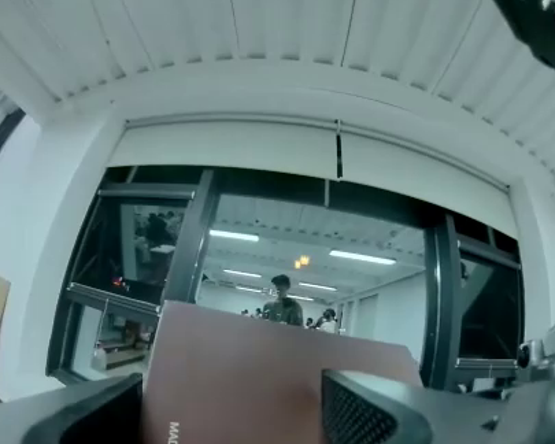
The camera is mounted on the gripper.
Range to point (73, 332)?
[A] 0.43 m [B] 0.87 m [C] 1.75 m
[B]
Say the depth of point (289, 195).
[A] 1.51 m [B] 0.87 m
[A]
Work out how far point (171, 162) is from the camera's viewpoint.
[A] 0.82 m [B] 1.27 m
[B]
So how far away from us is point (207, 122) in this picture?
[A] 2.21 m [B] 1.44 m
[B]
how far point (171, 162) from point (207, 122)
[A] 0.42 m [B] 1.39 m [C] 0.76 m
[A]
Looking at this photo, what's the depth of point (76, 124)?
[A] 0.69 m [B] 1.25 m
[B]
